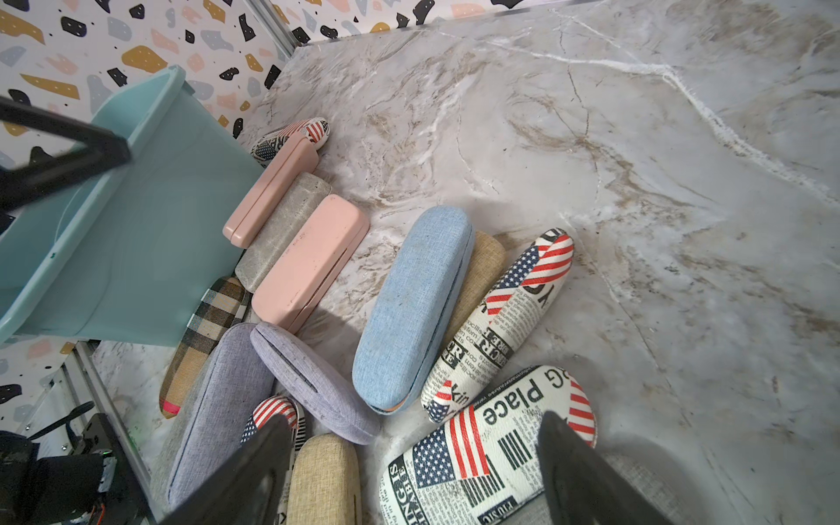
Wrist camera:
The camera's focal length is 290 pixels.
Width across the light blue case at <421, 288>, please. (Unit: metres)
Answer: I'd estimate 0.059 m.
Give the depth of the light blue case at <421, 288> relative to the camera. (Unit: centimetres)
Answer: The depth is 21.9 cm.
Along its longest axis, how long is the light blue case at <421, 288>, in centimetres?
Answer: I make the light blue case at <421, 288> about 15.7 cm.
